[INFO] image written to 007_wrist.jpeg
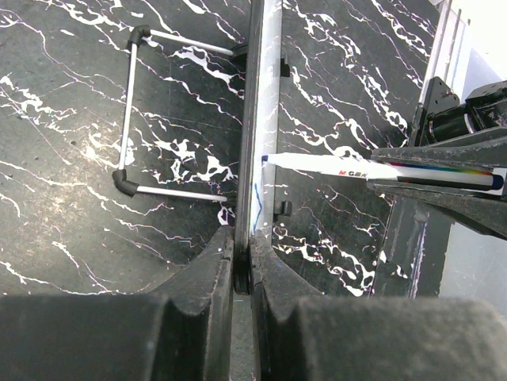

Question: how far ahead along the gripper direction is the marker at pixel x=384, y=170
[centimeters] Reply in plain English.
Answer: Roughly 4.0 cm ahead of the tips.

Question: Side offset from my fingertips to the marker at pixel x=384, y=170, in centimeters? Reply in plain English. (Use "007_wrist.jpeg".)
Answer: Around 7.4 cm right.

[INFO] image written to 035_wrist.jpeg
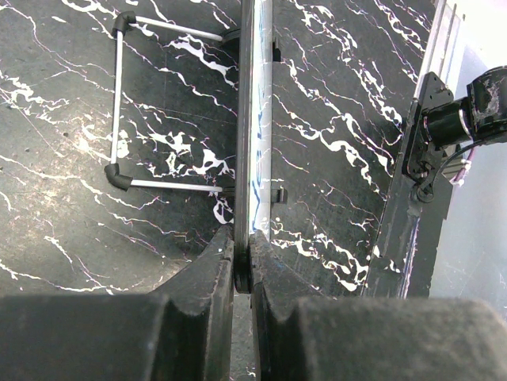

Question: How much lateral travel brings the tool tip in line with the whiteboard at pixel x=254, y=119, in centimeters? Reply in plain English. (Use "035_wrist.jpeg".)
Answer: Probably 0.5 cm right.

